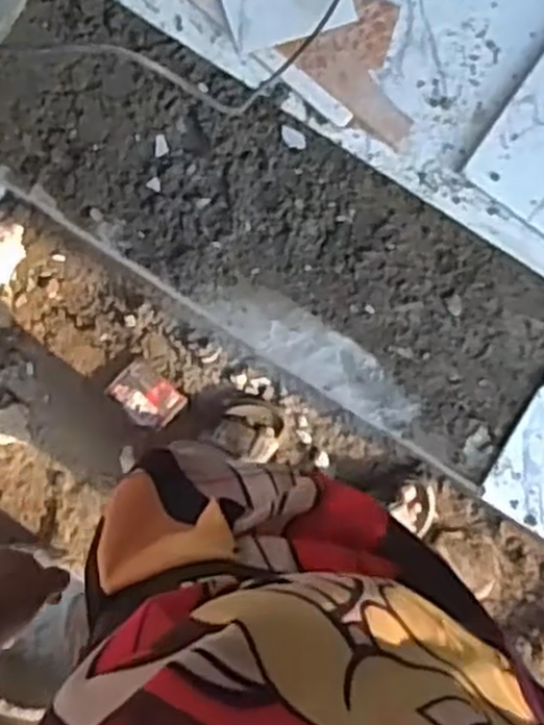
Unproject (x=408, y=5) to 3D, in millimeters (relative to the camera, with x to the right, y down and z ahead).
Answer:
(187, -496, 1112)

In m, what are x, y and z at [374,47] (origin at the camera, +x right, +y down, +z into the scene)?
(0.140, -0.434, 1.104)

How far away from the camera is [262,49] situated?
1063 mm

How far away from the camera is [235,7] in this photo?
1.052 m

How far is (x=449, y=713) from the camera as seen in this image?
34.7 cm

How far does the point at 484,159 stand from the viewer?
3.656ft

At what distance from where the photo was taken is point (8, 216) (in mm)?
1289

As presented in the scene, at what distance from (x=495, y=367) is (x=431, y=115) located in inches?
14.05

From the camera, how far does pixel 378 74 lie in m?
1.103

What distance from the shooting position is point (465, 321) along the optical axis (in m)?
1.153

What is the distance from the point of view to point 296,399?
1363mm

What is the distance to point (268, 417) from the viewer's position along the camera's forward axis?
1.350 meters

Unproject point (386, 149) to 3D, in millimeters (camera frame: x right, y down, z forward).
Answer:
(155, -294, 1112)

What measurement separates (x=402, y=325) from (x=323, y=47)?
391mm
